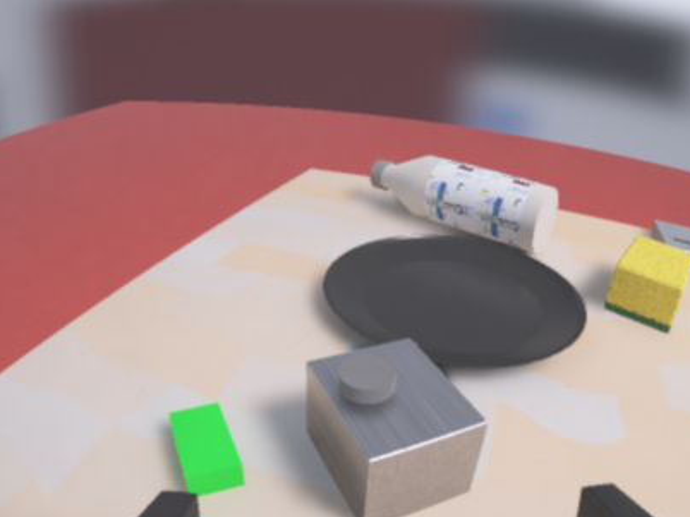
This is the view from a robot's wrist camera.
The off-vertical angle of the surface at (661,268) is 90 deg.
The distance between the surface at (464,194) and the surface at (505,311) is 5.5 inches.
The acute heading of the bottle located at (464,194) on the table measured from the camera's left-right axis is 39 deg.
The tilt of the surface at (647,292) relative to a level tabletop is 90 deg.
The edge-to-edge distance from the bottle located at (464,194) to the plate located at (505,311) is 0.7 inches.
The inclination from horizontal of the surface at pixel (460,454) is 90 deg.
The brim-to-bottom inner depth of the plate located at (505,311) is 0.4 inches.
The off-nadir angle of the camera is 65 deg.
